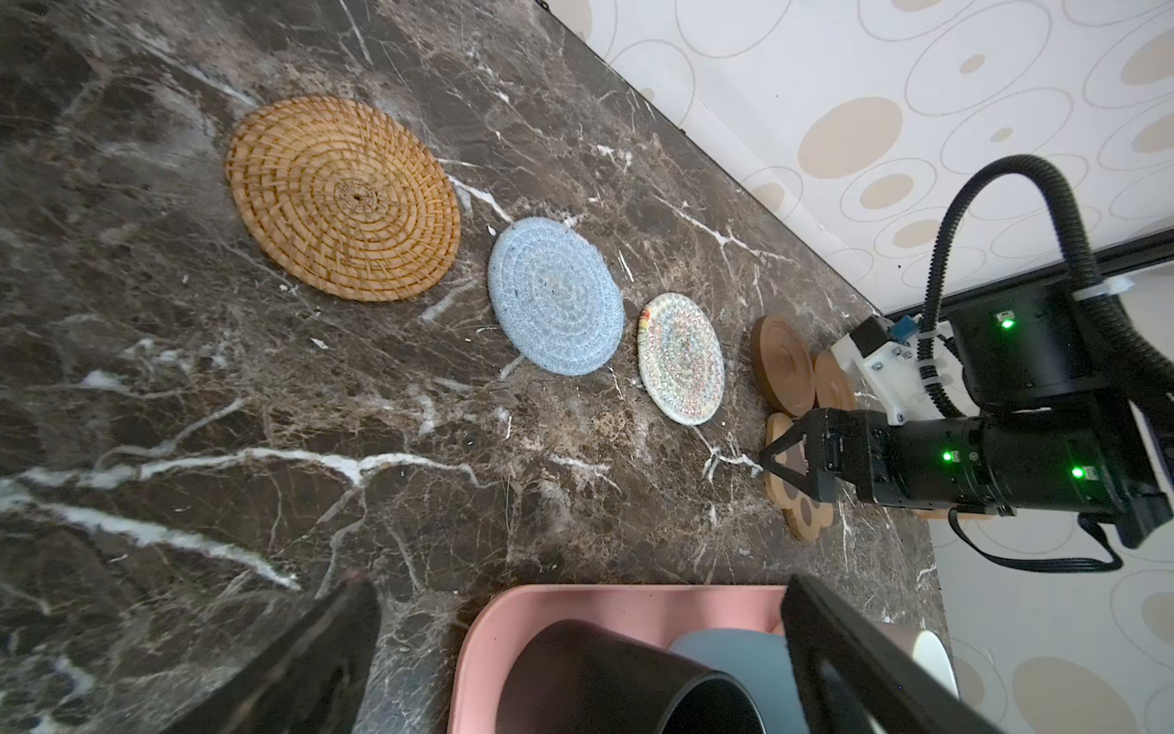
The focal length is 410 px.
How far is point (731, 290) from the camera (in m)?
0.43
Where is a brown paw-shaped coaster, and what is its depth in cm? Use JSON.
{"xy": [809, 515], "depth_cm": 41.1}
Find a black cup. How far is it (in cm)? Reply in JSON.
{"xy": [593, 681], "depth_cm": 17.3}
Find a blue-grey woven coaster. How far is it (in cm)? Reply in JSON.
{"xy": [556, 299], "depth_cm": 27.7}
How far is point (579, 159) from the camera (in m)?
0.33
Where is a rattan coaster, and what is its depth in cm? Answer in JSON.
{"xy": [344, 197], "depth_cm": 21.0}
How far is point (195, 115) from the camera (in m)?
0.18
